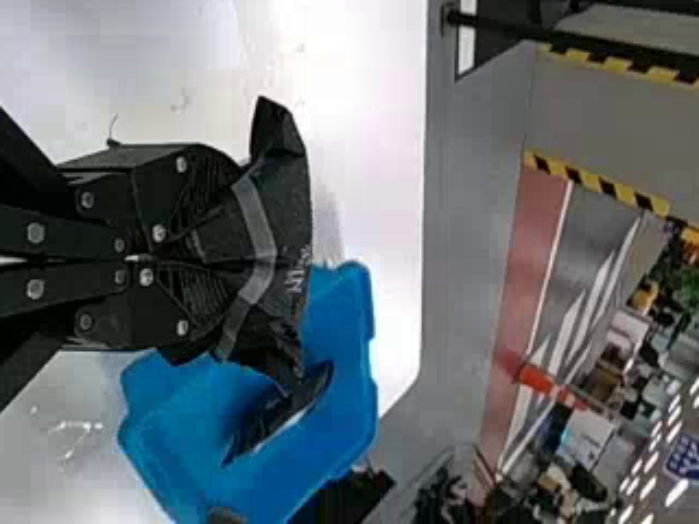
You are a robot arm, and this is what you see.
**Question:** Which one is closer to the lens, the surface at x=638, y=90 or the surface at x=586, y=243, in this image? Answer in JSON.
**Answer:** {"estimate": "surface at x=638, y=90"}

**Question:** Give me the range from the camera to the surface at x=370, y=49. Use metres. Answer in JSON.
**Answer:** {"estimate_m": 0.43}

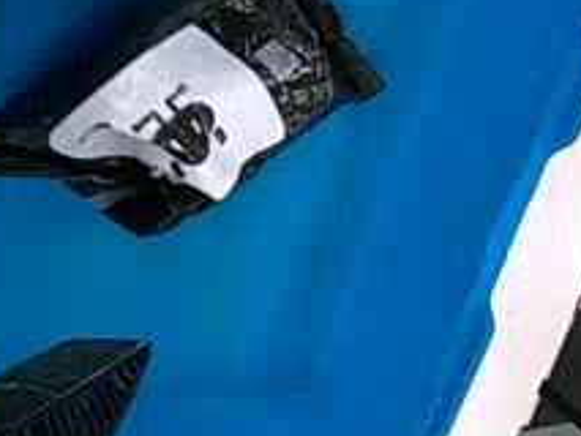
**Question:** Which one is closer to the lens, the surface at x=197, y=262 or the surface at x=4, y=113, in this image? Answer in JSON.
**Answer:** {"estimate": "surface at x=4, y=113"}

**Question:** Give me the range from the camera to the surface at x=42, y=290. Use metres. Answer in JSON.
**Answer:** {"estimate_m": 0.25}

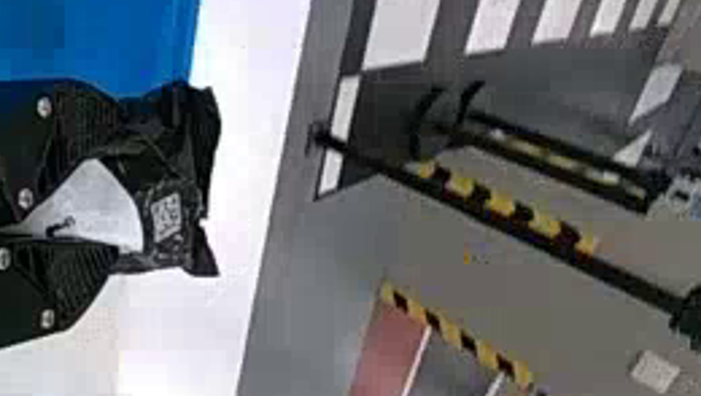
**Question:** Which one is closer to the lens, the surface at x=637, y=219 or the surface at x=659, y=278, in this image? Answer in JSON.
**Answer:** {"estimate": "surface at x=659, y=278"}

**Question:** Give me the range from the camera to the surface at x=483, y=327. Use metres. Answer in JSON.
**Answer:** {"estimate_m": 2.57}

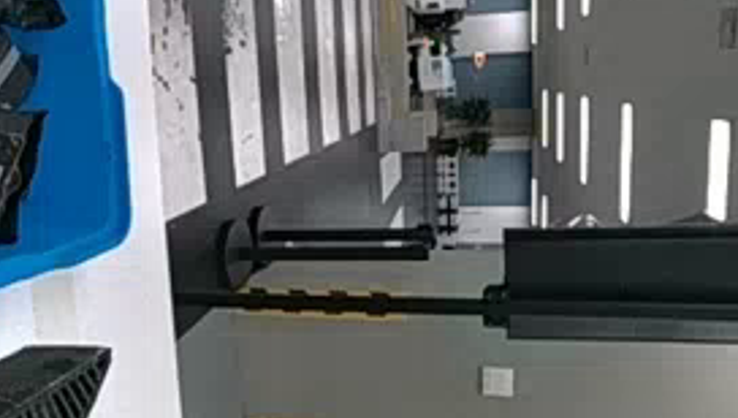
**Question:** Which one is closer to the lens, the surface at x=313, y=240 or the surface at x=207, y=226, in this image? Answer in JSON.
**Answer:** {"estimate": "surface at x=207, y=226"}

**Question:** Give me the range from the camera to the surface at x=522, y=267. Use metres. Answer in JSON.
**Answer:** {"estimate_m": 1.73}

